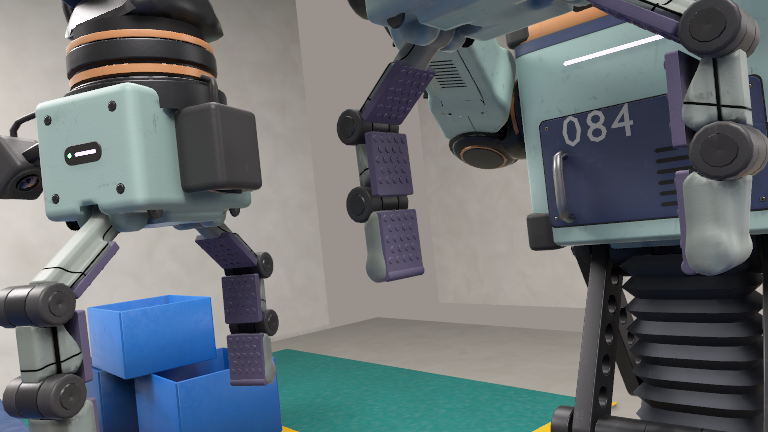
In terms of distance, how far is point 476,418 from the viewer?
3.56m

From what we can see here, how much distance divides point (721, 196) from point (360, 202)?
5.06 inches

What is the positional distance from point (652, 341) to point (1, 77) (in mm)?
6309

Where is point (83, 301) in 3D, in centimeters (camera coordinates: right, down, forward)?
(-293.9, 83.6, 574.0)

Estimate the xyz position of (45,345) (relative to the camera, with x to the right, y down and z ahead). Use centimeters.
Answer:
(-11.6, 4.5, 20.2)

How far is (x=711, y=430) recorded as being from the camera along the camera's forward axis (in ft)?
1.91

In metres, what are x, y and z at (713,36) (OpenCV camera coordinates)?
(0.083, -0.045, 0.148)

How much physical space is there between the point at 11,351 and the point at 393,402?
3669mm

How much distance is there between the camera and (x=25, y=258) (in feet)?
17.90

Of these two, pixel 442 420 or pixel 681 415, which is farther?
pixel 442 420

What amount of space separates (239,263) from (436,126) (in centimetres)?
851.0

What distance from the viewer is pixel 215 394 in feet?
9.64

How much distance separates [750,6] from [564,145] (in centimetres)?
21.4

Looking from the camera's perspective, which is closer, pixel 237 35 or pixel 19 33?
pixel 19 33

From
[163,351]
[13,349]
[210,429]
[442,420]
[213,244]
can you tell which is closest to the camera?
[213,244]

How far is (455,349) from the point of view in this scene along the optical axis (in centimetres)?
554.1

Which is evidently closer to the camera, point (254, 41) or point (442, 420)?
point (442, 420)

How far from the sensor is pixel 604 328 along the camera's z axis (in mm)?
693

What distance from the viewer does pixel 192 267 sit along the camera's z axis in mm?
6471

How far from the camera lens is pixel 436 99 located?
71.9 centimetres

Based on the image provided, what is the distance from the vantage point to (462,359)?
5115 mm

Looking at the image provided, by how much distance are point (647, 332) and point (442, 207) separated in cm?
804.3

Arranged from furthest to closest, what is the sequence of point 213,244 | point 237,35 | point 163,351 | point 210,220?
point 237,35 > point 163,351 > point 213,244 > point 210,220
